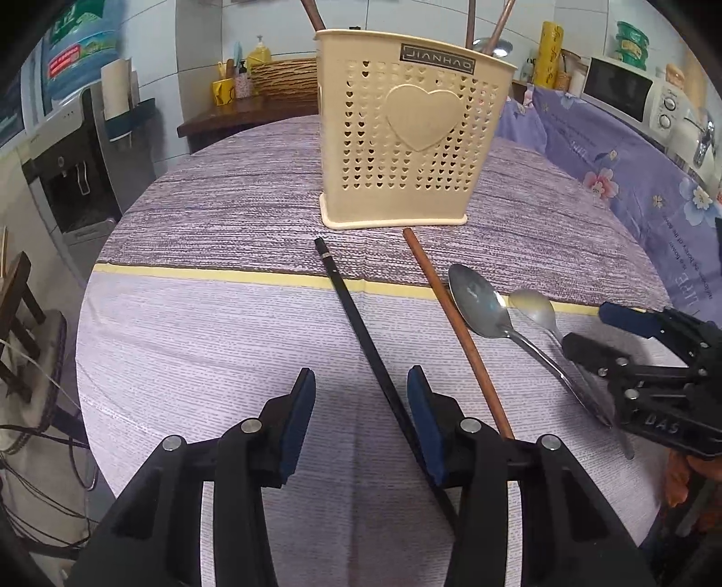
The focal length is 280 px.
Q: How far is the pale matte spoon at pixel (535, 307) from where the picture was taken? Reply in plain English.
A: Roughly 0.178 m from the viewpoint.
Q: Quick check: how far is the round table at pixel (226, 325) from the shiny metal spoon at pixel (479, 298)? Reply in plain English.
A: Estimated: 0.155 m.
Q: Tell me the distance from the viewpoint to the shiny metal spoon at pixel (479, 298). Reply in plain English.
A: Roughly 0.160 m from the viewpoint.
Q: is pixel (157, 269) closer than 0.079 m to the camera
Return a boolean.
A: False
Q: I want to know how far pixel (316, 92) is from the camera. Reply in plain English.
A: I'd estimate 0.606 m.
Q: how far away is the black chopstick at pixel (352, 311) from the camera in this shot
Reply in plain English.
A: 0.164 m, roughly.
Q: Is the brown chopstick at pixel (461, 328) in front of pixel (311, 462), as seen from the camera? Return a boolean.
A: False
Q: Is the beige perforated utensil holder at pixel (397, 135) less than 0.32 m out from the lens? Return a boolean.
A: True
